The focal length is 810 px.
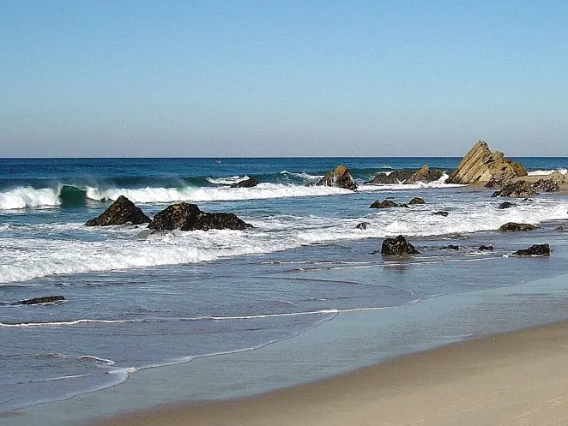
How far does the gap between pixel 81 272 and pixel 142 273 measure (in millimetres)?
1226

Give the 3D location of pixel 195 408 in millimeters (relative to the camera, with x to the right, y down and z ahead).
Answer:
(-741, 1650, 6982)

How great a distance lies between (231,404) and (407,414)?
5.24 feet

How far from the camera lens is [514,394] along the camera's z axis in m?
6.69

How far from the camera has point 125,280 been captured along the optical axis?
15577 millimetres

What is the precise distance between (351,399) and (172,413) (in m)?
1.51

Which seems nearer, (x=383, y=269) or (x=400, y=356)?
(x=400, y=356)

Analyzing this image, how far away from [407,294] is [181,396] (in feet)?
22.5

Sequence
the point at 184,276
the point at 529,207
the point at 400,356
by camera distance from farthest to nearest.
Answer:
1. the point at 529,207
2. the point at 184,276
3. the point at 400,356

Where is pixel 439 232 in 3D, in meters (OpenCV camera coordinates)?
(5.09, 0.65, 26.16)

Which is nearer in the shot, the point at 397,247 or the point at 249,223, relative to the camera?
the point at 397,247

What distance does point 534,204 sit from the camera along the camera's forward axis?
37.4 m

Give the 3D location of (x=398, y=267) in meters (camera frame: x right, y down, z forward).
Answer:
(2.47, 1.17, 17.34)

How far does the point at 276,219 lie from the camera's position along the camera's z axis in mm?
31113

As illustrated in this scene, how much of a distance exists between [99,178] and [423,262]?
5110 cm

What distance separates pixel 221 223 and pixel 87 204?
795 inches

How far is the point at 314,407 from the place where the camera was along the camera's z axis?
6.83m

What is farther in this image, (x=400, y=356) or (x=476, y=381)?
(x=400, y=356)

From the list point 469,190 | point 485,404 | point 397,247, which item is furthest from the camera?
point 469,190

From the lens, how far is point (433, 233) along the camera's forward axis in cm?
2595

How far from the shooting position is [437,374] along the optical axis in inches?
309

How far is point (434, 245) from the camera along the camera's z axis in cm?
2177

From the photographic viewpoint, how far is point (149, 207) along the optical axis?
45847mm
